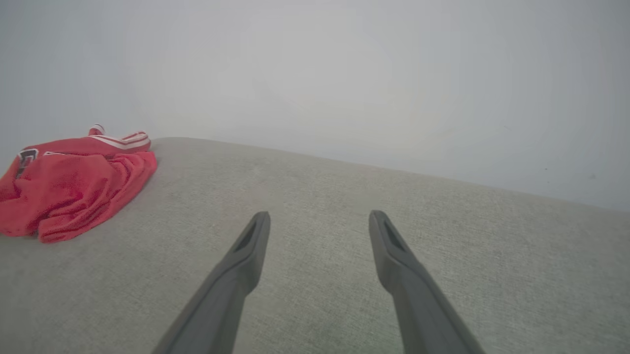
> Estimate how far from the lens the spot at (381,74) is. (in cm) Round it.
It's 42 centimetres away.
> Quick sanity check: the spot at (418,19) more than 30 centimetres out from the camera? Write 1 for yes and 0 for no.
1
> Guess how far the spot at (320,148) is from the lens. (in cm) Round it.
It's about 56 centimetres away.
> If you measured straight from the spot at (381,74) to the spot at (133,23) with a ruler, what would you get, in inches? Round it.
About 25 inches, straight-line.
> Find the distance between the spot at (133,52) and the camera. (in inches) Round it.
The depth is 26 inches.
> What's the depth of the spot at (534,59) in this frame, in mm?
Close to 328 millimetres.
